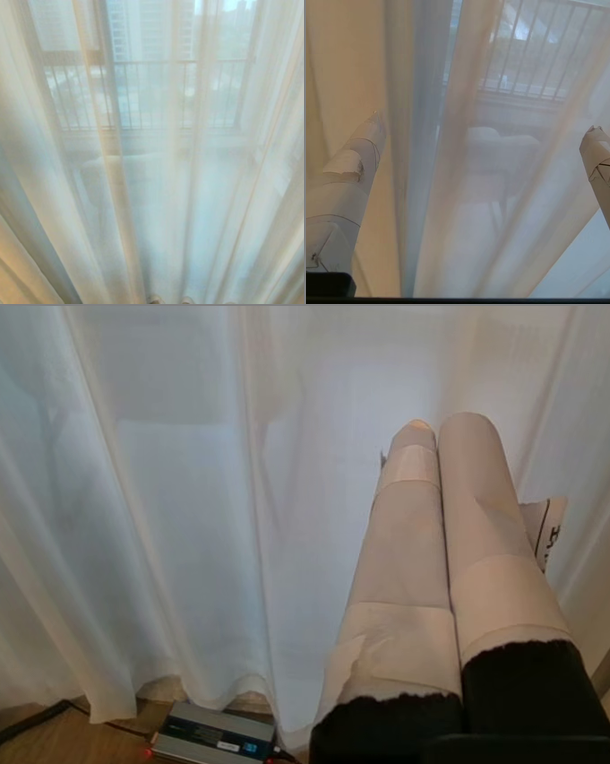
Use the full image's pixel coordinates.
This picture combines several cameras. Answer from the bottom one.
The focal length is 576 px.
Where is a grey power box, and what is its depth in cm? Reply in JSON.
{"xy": [213, 739], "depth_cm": 110.0}
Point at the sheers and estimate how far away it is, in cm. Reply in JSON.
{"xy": [83, 466], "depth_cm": 71.8}
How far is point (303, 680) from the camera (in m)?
1.006
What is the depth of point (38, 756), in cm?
106.9
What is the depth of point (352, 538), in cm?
75.5
